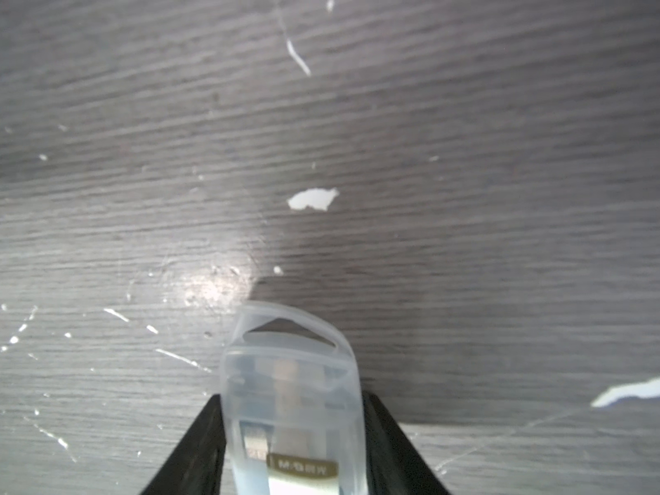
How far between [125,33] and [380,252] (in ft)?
0.26

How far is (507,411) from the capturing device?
0.09 metres

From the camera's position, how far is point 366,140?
6.7cm

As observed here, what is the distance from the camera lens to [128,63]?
63 mm

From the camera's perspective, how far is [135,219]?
0.253 feet

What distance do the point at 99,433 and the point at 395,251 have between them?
15.1cm

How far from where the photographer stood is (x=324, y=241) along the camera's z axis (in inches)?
2.99

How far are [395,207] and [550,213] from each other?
0.04 meters

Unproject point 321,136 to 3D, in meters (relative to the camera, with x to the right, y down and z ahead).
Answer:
(-0.002, -0.025, 0.067)

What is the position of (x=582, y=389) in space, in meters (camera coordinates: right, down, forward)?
(0.071, 0.038, 0.087)

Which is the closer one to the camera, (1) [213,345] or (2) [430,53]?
(2) [430,53]

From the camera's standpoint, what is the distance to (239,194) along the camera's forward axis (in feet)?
0.24

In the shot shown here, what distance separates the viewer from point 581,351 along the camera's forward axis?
0.270 feet

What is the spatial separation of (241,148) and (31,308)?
4.05 inches

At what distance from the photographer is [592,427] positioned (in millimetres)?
91

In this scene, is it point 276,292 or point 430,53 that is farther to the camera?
point 276,292

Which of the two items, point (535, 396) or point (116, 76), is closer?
point (116, 76)

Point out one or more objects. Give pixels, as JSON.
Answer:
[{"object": "clear plastic packet", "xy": [290, 372]}]
